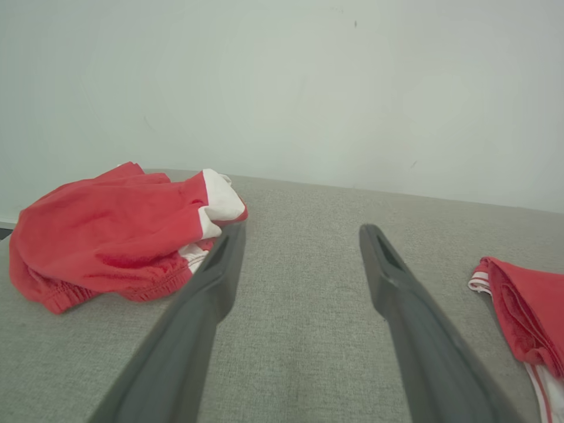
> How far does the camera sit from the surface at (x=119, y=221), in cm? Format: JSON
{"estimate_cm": 29}
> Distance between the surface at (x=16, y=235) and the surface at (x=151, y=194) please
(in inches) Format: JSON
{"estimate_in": 5}
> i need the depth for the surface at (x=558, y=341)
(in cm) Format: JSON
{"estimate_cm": 19}
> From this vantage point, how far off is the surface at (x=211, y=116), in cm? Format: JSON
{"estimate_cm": 61}
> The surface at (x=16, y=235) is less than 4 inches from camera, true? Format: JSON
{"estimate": false}
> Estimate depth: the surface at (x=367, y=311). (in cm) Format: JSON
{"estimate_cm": 23}
